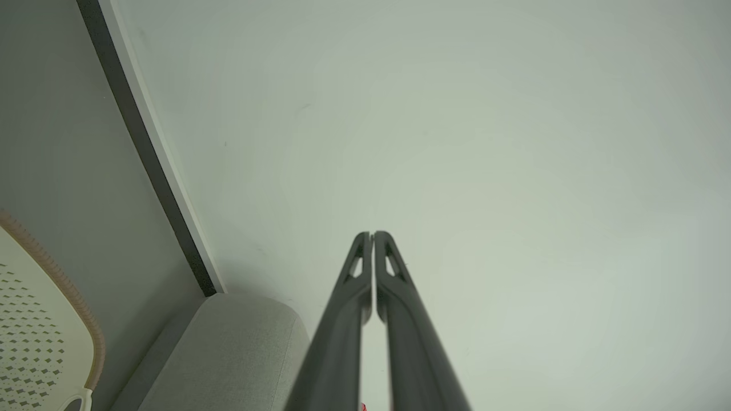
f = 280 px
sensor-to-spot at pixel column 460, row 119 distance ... 20 inches
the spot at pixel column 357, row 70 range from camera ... 19 inches
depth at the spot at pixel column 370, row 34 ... 18 inches
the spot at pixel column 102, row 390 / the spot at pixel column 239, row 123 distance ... 21 inches
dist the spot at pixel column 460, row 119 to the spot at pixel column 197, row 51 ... 19 inches
